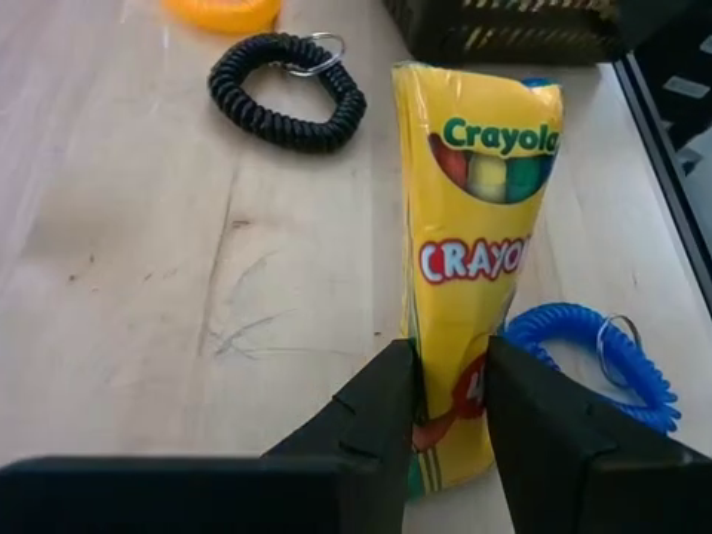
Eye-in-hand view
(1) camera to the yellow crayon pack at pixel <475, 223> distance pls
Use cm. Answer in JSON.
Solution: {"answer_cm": 8.4}
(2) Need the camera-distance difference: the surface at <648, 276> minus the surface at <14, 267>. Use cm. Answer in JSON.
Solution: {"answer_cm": 5.5}
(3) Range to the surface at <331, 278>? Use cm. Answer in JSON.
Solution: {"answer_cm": 14.1}
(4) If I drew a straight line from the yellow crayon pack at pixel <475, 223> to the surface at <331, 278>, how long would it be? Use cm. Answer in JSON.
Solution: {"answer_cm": 6.4}
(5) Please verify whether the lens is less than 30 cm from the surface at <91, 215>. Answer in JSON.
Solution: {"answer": true}
